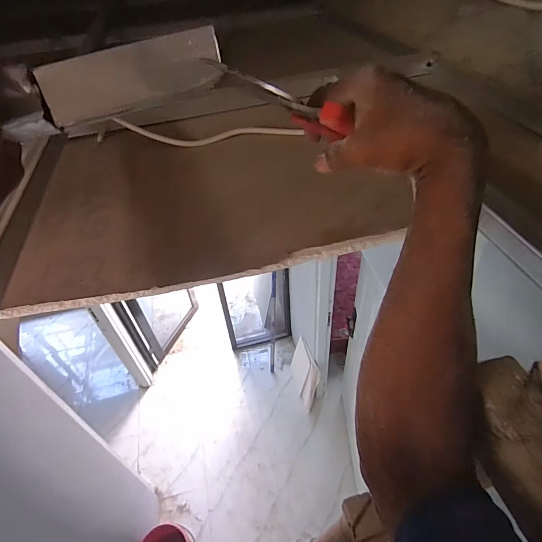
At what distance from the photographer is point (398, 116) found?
0.21m

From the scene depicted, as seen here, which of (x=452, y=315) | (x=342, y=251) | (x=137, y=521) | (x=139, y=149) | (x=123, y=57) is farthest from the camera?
(x=137, y=521)

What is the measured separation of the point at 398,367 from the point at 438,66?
2.068 feet

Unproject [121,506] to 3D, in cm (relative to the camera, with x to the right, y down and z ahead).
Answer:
(-85.1, 133.1, 209.4)

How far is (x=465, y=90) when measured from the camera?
585mm

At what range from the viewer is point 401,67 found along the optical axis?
2.286ft

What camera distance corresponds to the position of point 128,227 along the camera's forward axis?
448 millimetres

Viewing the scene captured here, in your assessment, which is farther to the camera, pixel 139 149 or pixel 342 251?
pixel 139 149

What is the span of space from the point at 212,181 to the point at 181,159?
7.5 cm

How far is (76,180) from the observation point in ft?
1.65

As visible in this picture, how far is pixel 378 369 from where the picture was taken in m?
0.25

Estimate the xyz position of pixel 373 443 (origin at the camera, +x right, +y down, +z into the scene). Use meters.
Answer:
(0.073, 0.121, 0.258)

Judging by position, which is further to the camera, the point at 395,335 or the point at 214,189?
the point at 214,189

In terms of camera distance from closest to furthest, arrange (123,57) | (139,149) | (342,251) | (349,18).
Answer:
(123,57) < (342,251) < (139,149) < (349,18)

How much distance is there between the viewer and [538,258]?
304 millimetres

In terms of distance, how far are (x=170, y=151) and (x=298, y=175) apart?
216mm

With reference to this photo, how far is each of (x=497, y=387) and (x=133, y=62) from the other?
315mm

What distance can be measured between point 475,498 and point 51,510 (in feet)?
7.22

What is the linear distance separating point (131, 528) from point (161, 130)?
96.32 inches

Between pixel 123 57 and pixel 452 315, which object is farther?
pixel 452 315

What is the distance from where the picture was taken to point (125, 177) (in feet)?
1.70

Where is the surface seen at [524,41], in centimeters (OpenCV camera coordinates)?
(37.1, -33.6, 49.8)

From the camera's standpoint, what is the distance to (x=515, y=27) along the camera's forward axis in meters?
0.51
